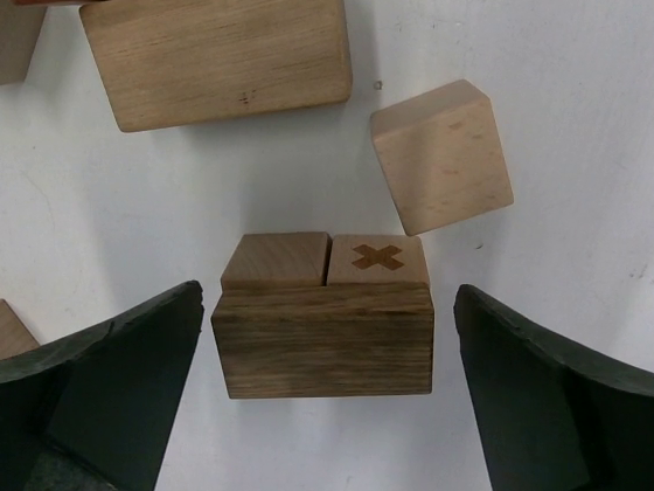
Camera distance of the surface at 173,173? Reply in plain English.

6.0 inches from the camera.

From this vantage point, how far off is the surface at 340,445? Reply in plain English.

Roughly 8.2 inches from the viewpoint.

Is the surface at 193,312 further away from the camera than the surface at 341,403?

No

